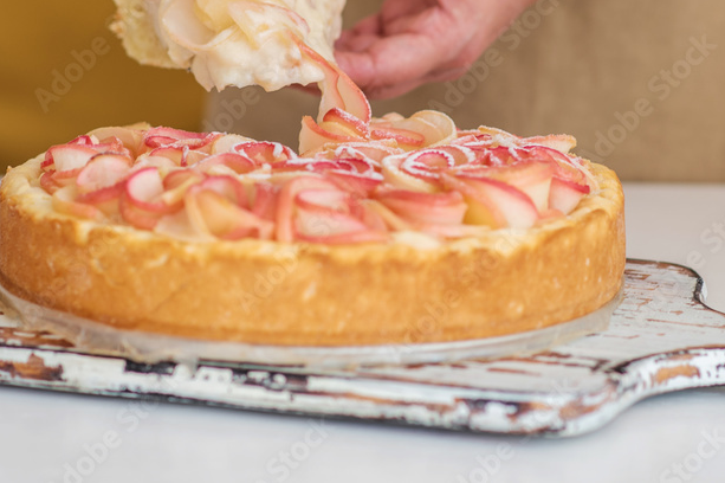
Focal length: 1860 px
Prompt: How far back from the lens is the apple tart seen at <306, 205> (mm)? Reply in plain English.
Response: Roughly 722 millimeters from the viewpoint.

Prompt: How far off is the golden pastry crust seen at <311, 274> from the apple tart seen at <306, 205> (mm)? Reply in plain English.
Response: I'd say 29 millimeters.

Prompt: Distance of the golden pastry crust seen at <311, 274> from the lens (mm)? Reply in plain English.
Response: Roughly 707 millimeters.

